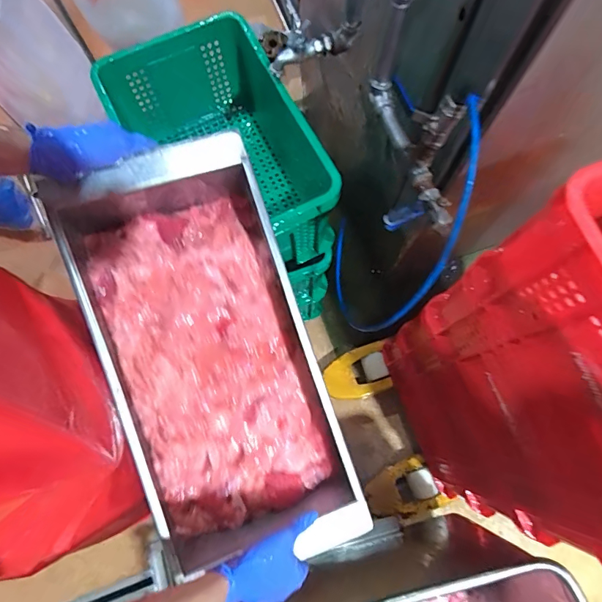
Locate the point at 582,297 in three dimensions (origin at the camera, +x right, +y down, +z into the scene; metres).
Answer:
(0.328, -0.004, 0.493)

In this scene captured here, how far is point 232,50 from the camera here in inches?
40.62

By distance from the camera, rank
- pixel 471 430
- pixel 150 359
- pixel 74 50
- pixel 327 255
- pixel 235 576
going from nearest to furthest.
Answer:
pixel 235 576
pixel 150 359
pixel 471 430
pixel 327 255
pixel 74 50

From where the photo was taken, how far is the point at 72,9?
4.542ft

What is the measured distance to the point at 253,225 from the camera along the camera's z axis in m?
0.703

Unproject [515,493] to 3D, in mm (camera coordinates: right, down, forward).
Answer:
(405, 364, 797)

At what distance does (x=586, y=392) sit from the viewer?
557mm

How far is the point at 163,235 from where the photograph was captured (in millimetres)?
661

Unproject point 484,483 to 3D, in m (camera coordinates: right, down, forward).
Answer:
(0.395, 0.393, 0.910)

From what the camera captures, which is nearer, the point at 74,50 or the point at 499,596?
the point at 499,596

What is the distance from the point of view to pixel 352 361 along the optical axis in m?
1.397

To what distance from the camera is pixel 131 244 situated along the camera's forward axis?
0.640 metres

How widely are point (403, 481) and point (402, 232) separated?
77.0 cm

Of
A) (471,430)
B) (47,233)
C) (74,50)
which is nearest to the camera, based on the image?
(471,430)

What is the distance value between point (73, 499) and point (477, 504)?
92.6cm

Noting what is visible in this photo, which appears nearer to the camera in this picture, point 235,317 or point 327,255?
point 235,317

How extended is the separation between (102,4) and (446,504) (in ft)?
5.591

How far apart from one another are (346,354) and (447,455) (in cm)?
44.1

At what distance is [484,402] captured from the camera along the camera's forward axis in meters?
0.831

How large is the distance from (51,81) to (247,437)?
112.3 cm

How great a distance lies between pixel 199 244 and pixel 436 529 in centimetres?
90.3

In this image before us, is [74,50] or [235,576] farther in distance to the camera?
[74,50]

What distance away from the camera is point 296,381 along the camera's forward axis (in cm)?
66.5
